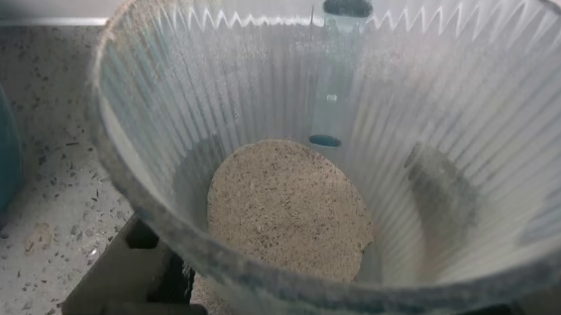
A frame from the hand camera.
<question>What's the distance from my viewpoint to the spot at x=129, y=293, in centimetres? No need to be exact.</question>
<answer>I'd say 7 centimetres.</answer>
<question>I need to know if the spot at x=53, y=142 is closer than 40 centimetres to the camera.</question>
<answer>Yes.</answer>
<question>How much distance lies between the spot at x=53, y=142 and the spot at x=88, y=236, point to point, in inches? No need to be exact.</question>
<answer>Estimated: 2 inches.</answer>
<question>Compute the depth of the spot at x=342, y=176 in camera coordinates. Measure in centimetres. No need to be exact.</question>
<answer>Roughly 17 centimetres from the viewpoint.</answer>
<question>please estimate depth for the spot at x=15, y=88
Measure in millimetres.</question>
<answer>The depth is 181 millimetres.</answer>
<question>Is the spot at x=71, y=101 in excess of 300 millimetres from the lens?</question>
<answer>No.</answer>
